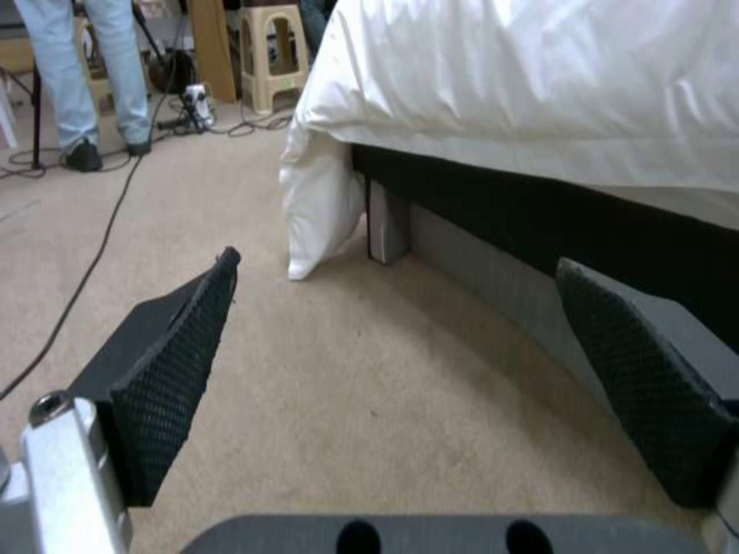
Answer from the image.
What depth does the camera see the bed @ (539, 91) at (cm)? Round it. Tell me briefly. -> 44 cm, roughly.
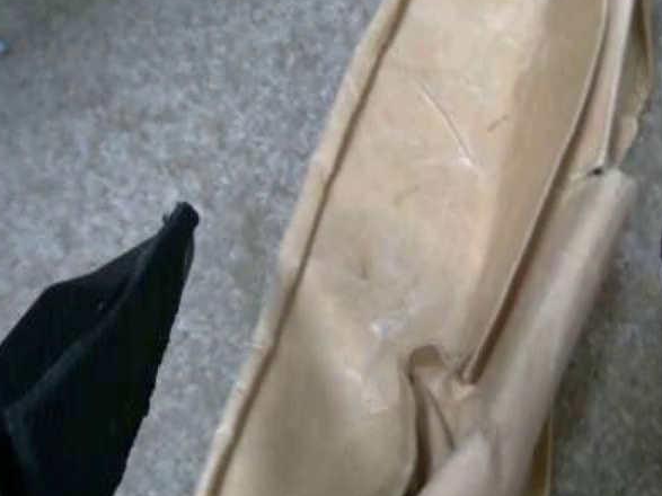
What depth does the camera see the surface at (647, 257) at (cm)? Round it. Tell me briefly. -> 16 cm, roughly.
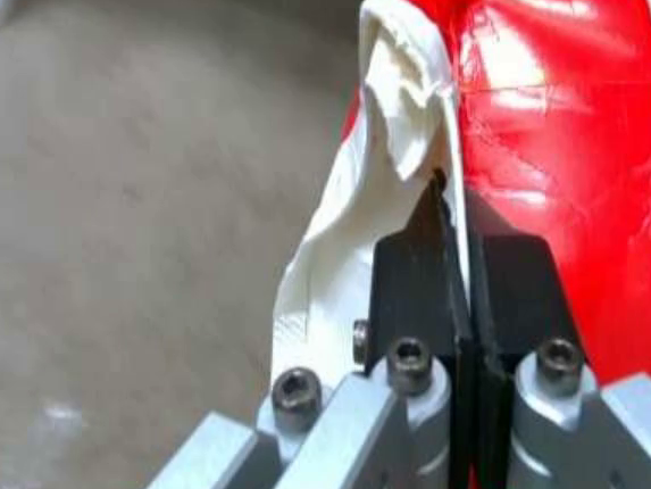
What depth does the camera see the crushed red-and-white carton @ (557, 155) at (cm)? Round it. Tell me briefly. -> 14 cm, roughly.
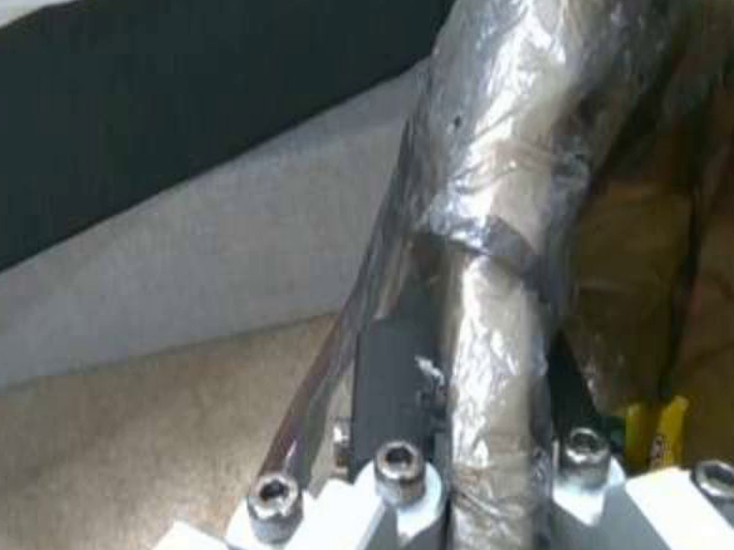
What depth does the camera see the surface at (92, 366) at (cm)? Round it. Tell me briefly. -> 59 cm, roughly.
